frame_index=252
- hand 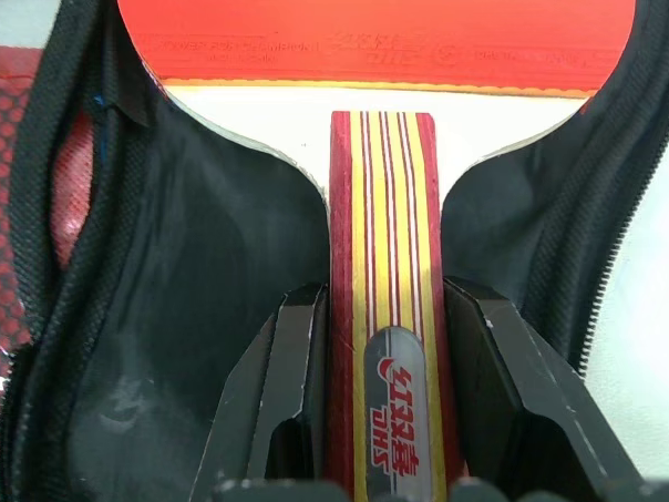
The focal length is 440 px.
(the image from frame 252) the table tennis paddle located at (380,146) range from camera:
10.1 cm
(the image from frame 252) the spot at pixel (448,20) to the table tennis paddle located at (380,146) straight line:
4.7 cm
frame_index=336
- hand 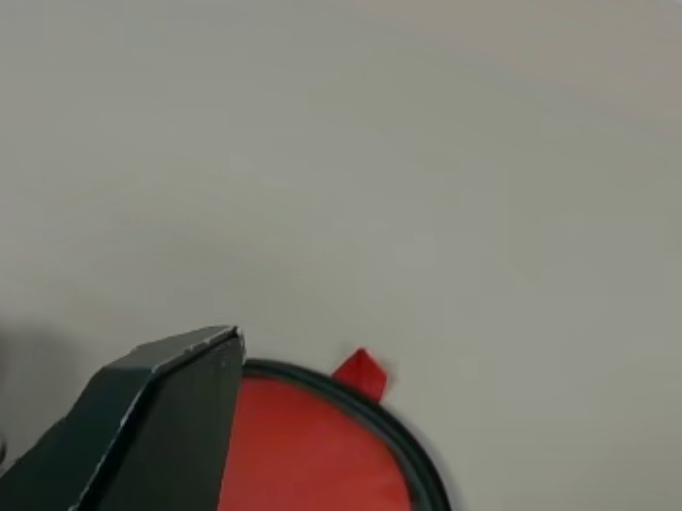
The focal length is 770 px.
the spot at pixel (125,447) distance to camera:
7.0 cm
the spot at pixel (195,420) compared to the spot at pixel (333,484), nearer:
the spot at pixel (195,420)
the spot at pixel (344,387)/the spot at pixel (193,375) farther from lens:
the spot at pixel (344,387)
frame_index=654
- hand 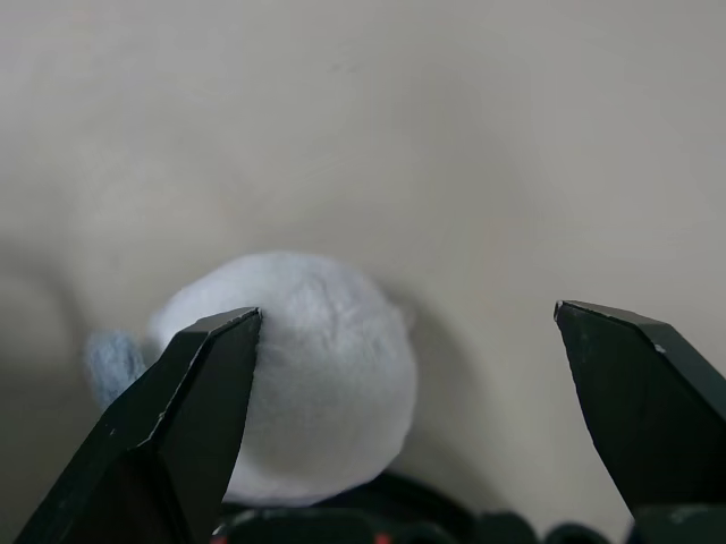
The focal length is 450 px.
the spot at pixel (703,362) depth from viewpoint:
7.0 cm
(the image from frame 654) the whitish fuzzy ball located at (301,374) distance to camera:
10.1 cm
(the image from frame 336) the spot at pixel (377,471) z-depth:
27.6 cm
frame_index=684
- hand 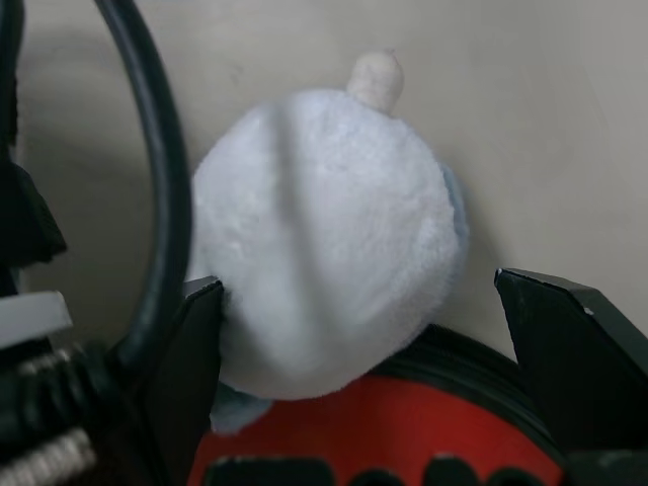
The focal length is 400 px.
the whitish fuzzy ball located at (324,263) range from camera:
8.5 cm
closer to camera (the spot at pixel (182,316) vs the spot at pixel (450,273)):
the spot at pixel (182,316)
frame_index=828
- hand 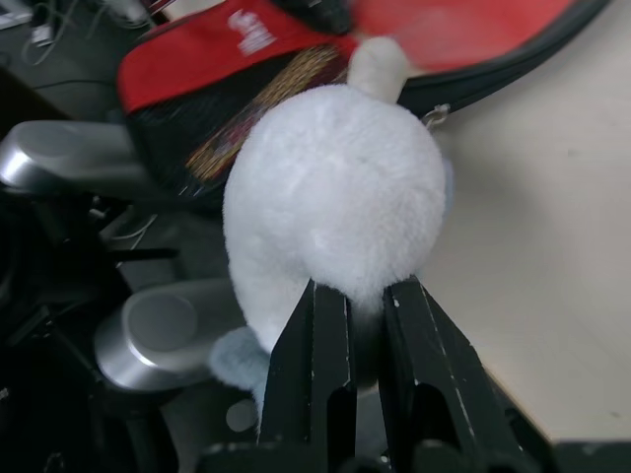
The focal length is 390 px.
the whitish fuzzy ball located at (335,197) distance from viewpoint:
8.0 cm
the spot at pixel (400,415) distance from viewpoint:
6.5 cm
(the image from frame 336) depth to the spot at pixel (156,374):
8.0 cm
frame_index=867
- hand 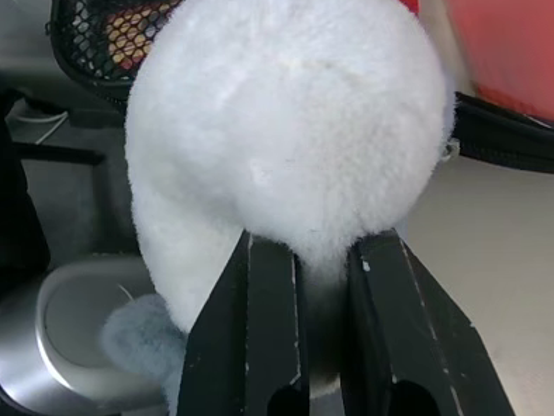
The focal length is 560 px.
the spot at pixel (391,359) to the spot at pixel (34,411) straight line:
26.4 cm
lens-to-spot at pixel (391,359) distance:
6.6 cm
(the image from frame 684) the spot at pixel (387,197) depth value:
8.9 cm
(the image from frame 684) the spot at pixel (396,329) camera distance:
9.2 cm
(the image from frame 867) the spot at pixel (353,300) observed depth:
7.5 cm
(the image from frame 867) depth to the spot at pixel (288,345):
6.6 cm
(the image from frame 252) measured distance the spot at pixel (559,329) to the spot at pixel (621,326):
2.1 cm
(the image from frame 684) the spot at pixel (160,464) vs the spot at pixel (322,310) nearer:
the spot at pixel (160,464)
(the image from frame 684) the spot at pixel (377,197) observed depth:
8.8 cm
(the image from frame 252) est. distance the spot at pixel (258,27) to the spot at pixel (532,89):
7.5 cm
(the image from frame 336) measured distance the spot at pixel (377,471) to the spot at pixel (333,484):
1.7 cm
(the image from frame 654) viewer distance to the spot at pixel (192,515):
6.6 cm
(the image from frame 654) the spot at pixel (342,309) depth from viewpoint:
11.2 cm
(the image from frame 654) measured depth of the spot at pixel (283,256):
12.1 cm
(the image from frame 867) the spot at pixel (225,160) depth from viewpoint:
8.3 cm
